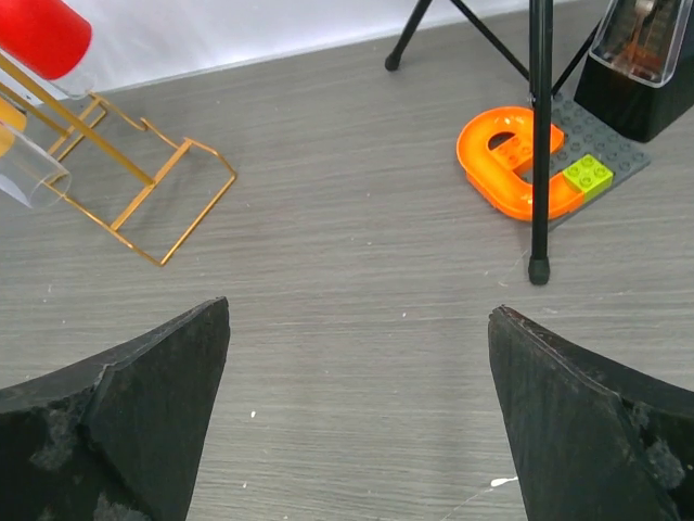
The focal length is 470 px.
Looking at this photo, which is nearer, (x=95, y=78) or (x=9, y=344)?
(x=9, y=344)

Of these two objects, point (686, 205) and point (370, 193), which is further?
point (370, 193)

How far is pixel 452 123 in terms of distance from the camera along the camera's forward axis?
539 millimetres

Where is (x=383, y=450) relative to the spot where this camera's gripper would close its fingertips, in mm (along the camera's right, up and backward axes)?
(29, -145, -249)

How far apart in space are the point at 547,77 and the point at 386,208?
8.66 inches

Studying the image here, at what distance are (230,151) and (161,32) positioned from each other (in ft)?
0.826

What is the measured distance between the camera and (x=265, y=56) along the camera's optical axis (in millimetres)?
716

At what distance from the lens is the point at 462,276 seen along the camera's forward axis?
448mm

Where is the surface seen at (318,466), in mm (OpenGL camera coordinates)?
(-25, -180, -410)

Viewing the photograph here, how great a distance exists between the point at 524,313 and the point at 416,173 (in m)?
0.199

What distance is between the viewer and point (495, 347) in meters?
0.140

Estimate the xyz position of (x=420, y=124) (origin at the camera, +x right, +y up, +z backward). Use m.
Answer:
(0.087, 0.162, -0.554)

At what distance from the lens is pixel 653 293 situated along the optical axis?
38.4 centimetres

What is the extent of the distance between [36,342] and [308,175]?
398 mm

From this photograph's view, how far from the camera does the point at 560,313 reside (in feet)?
1.319

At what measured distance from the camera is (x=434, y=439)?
1.276 feet

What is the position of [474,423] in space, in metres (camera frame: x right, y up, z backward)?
(0.106, -0.136, -0.384)

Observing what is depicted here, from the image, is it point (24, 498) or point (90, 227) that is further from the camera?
point (90, 227)

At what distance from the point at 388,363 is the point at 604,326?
189 mm

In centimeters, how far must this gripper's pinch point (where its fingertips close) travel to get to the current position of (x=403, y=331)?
30.1

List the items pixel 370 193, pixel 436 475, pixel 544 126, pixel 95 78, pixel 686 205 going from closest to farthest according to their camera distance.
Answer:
pixel 544 126 < pixel 436 475 < pixel 686 205 < pixel 370 193 < pixel 95 78

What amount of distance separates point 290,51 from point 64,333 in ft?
1.623

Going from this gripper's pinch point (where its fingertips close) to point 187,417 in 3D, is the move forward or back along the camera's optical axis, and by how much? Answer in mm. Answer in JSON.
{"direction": "back", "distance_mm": 31}

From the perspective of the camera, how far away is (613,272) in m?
0.403

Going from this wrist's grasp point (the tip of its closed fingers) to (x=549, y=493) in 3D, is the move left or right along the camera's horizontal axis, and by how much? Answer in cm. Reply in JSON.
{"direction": "right", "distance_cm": 4.1}

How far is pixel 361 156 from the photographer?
0.561 m

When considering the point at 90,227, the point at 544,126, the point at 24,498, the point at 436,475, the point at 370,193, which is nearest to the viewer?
the point at 24,498
